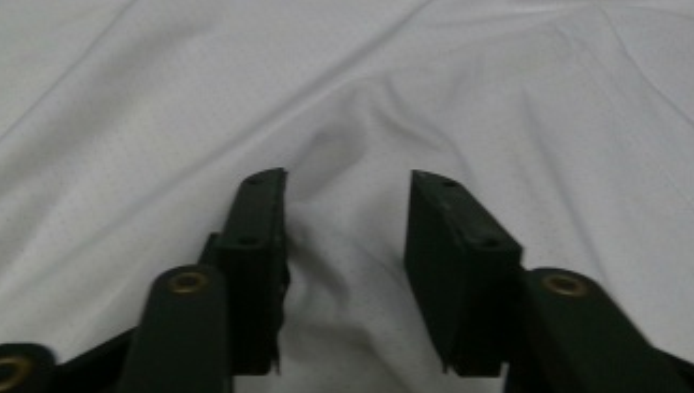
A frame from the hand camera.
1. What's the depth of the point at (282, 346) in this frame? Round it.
about 4 inches
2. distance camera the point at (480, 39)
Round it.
about 6 inches
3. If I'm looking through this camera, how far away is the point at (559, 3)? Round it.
about 7 inches
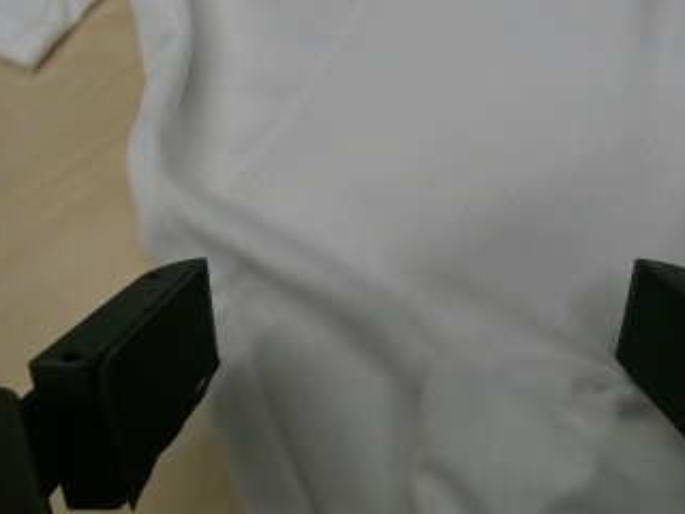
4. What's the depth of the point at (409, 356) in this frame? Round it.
about 5 inches
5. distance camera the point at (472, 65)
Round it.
about 5 inches
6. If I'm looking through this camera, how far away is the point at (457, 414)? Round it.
about 4 inches
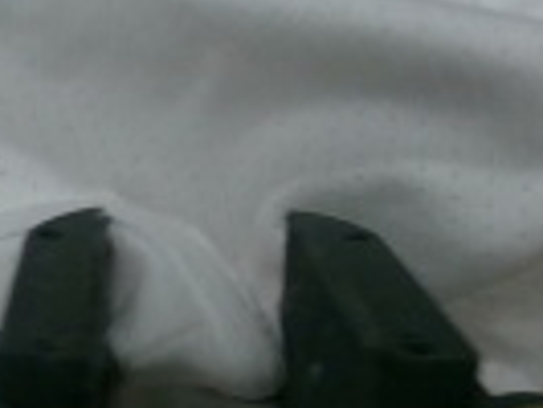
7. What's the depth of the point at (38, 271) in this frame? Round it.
about 3 inches
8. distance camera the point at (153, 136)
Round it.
about 5 inches
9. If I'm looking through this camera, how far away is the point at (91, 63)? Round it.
about 5 inches
